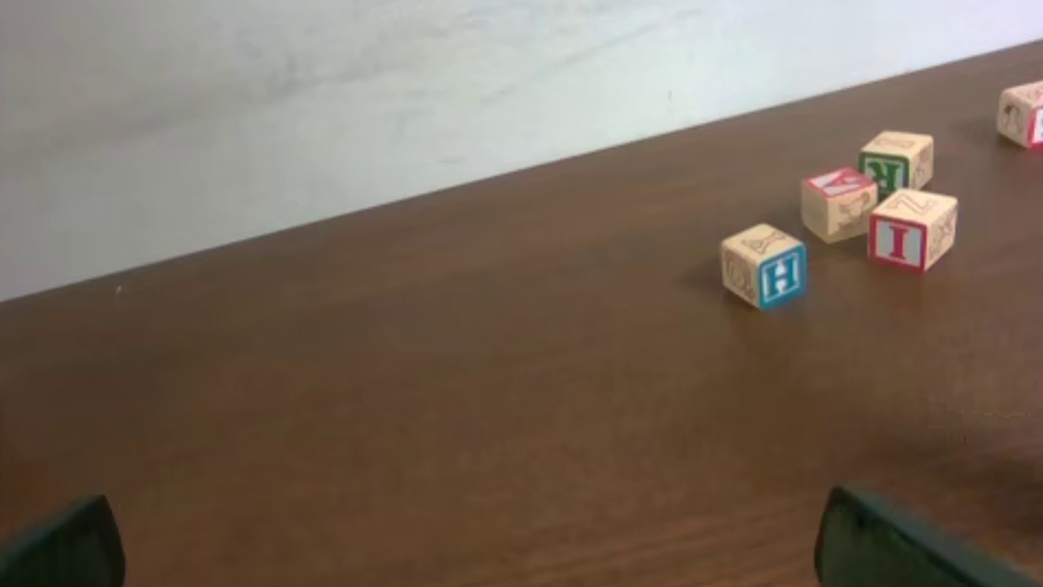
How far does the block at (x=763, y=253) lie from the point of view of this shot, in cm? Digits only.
37
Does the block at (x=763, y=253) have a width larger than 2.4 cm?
Yes.
